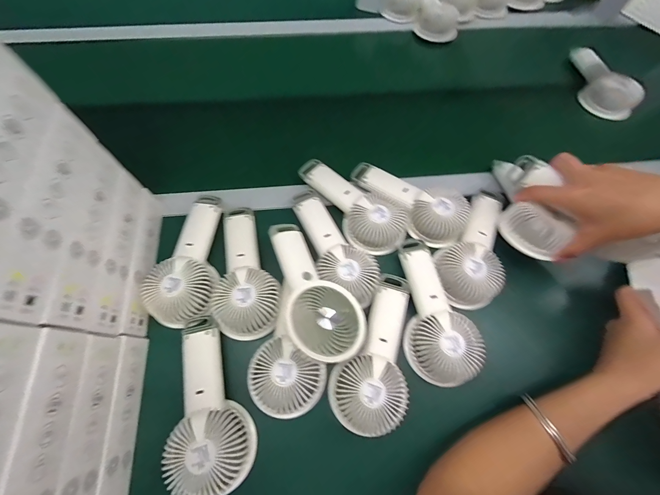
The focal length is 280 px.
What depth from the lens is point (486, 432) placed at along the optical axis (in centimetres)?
28.3

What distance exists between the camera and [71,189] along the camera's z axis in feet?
0.86

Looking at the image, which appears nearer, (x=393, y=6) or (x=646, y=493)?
(x=646, y=493)

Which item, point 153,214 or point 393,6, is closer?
point 153,214

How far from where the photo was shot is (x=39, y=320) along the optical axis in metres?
0.22

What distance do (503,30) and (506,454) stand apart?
2.642 feet

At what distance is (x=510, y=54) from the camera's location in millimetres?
638

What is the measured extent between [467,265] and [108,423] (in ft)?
1.40

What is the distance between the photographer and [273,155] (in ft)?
2.59

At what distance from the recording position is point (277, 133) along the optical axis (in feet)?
2.49

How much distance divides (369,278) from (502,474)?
225 mm

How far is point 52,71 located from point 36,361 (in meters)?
0.62

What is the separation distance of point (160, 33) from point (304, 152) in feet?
1.28

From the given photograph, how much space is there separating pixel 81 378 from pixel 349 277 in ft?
0.91

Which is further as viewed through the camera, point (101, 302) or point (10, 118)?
point (101, 302)

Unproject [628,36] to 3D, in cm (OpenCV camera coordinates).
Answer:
(70.1, -49.6, 65.5)

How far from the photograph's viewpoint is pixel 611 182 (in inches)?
11.52

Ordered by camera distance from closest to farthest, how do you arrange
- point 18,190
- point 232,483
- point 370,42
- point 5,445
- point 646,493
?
1. point 5,445
2. point 18,190
3. point 232,483
4. point 646,493
5. point 370,42

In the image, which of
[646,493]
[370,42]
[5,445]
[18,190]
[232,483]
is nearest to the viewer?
[5,445]

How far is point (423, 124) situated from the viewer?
1.980ft

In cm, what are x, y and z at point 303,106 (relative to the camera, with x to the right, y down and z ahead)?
(-6.7, -36.0, 71.5)

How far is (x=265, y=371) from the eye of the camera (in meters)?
0.30

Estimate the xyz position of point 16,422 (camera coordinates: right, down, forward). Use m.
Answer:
(-0.217, 0.121, 0.195)
